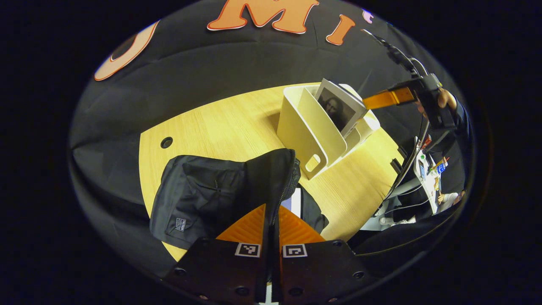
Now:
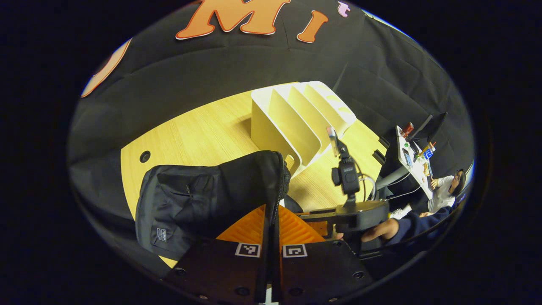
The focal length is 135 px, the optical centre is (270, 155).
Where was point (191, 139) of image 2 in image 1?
[216, 129]
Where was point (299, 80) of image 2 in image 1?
[327, 81]
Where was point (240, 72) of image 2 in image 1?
[269, 68]
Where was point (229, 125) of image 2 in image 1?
[255, 119]
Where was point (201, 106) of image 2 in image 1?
[227, 98]
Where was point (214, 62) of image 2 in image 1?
[244, 56]
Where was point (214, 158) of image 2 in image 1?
[240, 151]
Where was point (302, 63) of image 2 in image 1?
[330, 65]
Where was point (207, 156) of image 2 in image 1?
[232, 149]
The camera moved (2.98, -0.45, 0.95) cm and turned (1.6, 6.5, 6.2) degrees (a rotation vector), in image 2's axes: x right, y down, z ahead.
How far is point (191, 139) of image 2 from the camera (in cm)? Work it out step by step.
Same point in image 1: (216, 129)
Lens distortion: too large to triangulate
Depth by eye ≈ 45.1 cm
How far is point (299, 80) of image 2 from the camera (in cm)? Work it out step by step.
Same point in image 1: (327, 81)
Lens distortion: too large to triangulate
Depth by eye ≈ 68.1 cm
